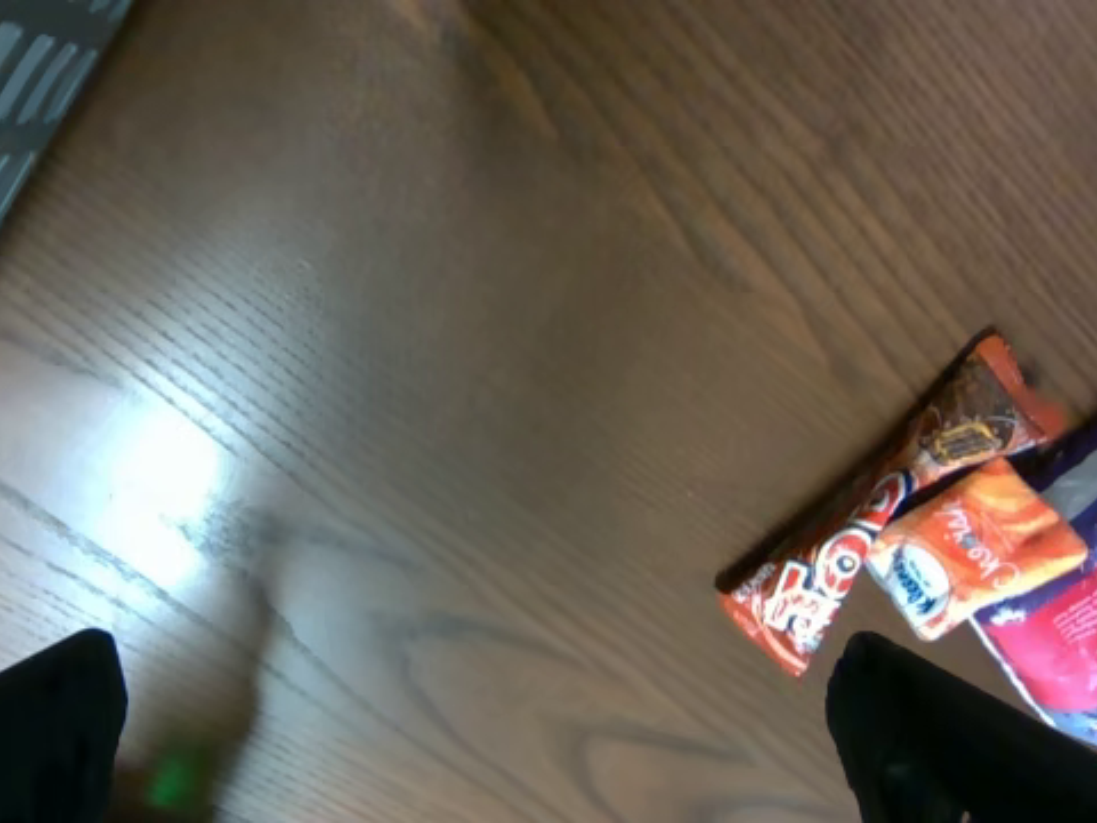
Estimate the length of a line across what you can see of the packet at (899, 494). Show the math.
Physical size: about 17.0 cm
Edge pixels: (747, 636), (1022, 381)
Size in the image = sqrt((1022 - 747)^2 + (636 - 381)^2) = 375 px
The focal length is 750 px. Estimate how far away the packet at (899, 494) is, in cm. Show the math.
Depth = focal length * physical size / size in the image = 750 * 17.0 / 375 = 34.0 cm
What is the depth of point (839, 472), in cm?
35.4
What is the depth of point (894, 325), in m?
0.34
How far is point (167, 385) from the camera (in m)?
0.30
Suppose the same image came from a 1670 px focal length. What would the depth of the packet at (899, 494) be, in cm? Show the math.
Depth = focal length * physical size / size in the image = 1670 * 17.0 / 375 = 75.7 cm
